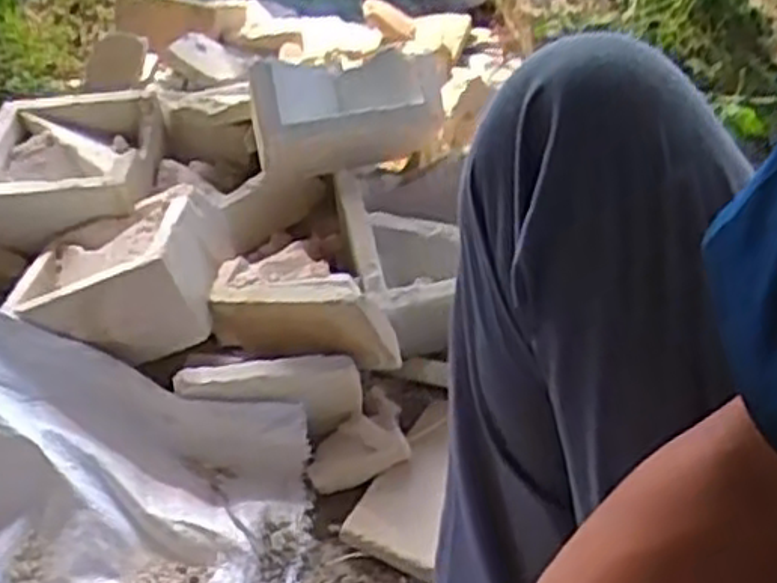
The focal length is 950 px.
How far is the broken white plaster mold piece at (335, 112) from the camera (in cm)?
108.9
